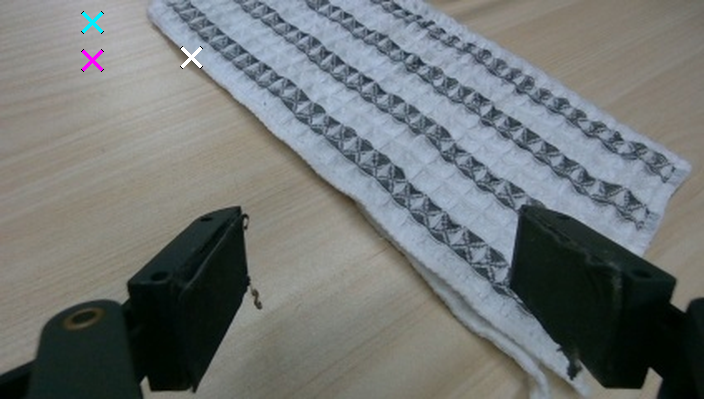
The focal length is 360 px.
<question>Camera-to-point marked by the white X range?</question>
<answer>19.4 cm</answer>
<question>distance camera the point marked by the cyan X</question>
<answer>20.5 cm</answer>
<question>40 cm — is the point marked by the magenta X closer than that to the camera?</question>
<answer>yes</answer>
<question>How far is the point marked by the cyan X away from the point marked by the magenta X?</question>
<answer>3.5 cm</answer>
